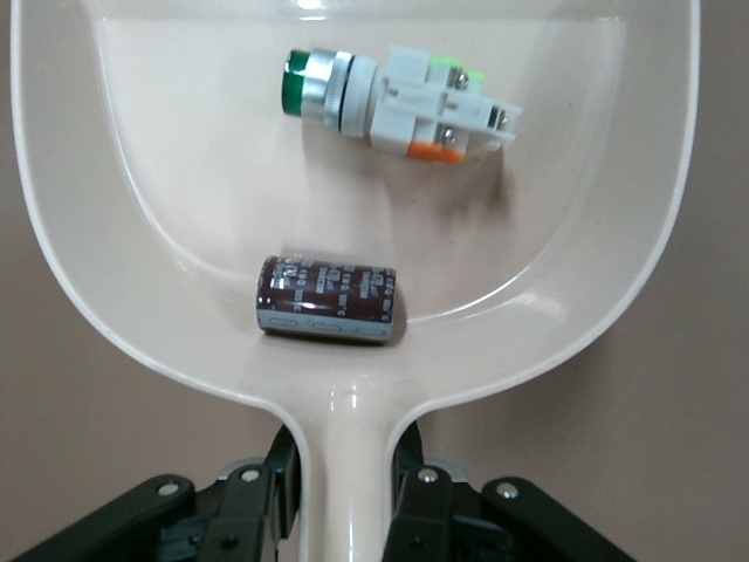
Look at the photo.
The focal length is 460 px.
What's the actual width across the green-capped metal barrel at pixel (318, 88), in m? about 0.025 m
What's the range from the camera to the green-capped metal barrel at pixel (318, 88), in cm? about 17.9 cm
